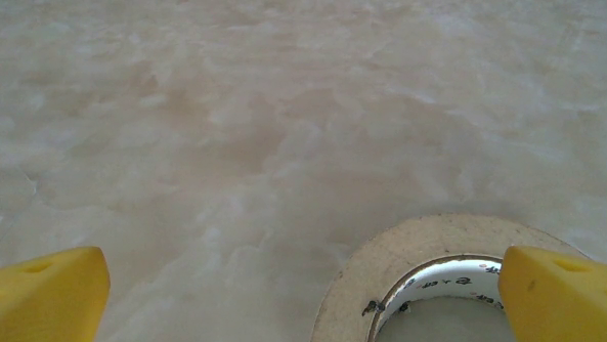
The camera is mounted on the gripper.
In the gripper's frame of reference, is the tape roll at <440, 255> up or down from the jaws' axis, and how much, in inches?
Move 1.5 inches down.
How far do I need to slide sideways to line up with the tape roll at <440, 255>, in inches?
Maybe 2.0 inches to the right.
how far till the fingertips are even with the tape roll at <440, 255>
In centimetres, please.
Around 4.2 centimetres to go.
